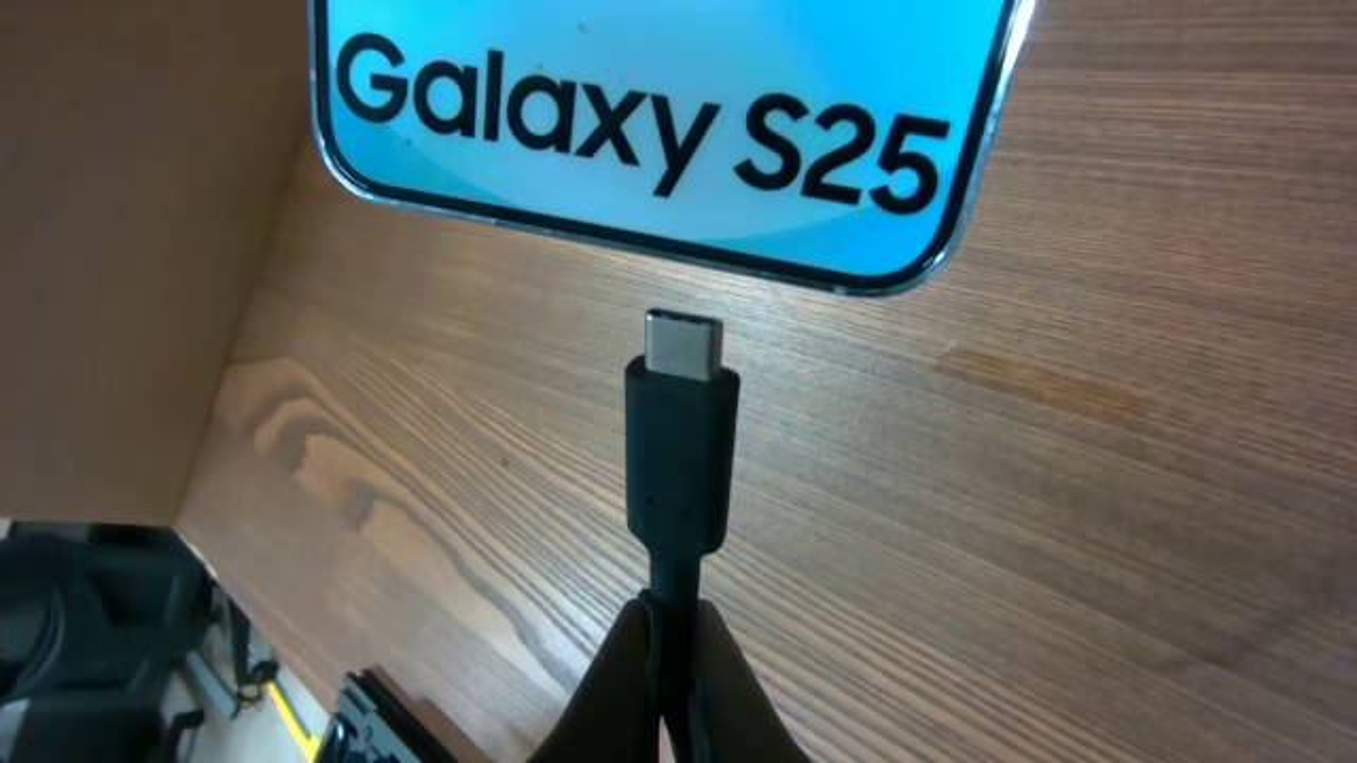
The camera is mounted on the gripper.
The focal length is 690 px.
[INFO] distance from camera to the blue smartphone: 61 mm
